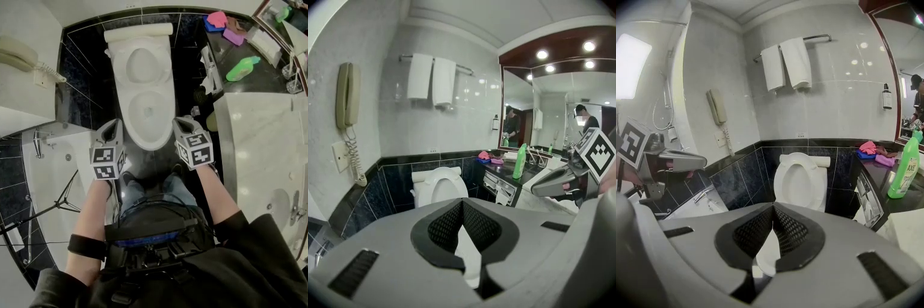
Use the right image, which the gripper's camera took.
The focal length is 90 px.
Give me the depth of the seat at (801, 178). Around 0.587 metres.
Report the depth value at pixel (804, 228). Around 0.053 metres.
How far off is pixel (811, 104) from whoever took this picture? Around 0.564 metres.
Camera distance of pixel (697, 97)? Around 0.386 metres.
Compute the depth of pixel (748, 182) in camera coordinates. Around 0.777 metres.
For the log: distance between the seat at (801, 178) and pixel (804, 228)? Around 0.577 metres.
